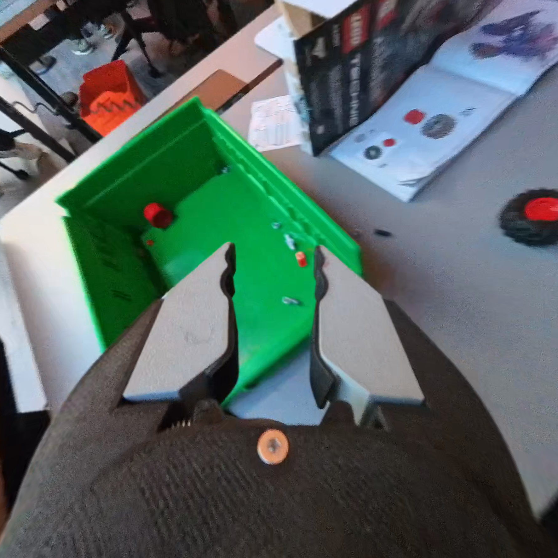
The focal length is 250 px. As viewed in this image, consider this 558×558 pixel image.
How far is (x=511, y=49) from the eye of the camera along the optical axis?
328 mm

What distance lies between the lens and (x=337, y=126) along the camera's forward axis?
13.19 inches

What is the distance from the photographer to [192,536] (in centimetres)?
4.1

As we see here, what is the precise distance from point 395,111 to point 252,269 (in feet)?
0.96

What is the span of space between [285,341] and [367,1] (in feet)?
1.09

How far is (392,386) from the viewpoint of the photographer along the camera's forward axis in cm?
6.6

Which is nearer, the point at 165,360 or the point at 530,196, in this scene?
the point at 165,360

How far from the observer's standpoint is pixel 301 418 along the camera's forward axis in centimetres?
25.0

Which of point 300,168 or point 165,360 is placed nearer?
point 165,360

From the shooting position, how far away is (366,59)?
11.12 inches

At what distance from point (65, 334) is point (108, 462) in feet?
1.29

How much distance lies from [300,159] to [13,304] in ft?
6.00

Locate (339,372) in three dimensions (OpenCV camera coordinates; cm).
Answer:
(1.6, 2.5, 6.9)

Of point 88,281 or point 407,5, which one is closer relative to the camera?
point 88,281

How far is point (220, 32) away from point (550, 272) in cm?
246.5

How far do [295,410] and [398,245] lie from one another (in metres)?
0.20

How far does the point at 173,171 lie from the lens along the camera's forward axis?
0.34 meters

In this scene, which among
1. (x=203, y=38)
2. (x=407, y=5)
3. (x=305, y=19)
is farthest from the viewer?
(x=203, y=38)

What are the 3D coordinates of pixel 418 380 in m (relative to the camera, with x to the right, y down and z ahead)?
(0.036, 0.026, 0.067)

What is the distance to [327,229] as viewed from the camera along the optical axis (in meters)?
0.20

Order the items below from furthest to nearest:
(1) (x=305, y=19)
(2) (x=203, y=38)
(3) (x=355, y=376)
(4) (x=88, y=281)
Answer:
(2) (x=203, y=38) → (1) (x=305, y=19) → (4) (x=88, y=281) → (3) (x=355, y=376)

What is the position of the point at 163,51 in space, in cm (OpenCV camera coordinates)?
(-92.3, -181.4, 193.3)

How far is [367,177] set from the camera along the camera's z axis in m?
0.32
